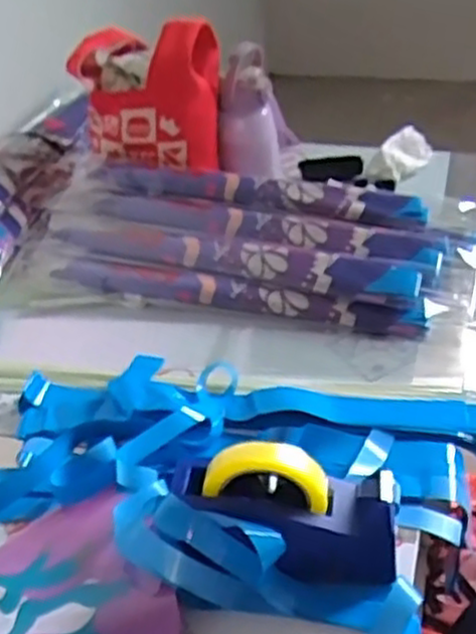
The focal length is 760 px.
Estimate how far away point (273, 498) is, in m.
0.637
